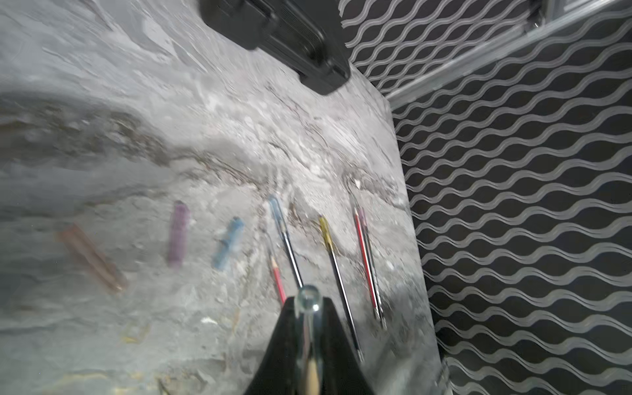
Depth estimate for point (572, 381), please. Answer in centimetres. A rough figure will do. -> 43 cm.
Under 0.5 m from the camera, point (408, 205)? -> No.
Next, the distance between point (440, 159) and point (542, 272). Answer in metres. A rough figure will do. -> 0.33 m.
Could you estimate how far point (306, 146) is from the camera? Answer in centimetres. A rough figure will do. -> 34 cm.
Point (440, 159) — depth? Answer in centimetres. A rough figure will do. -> 66 cm.
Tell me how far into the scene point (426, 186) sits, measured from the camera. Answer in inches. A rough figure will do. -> 26 in.
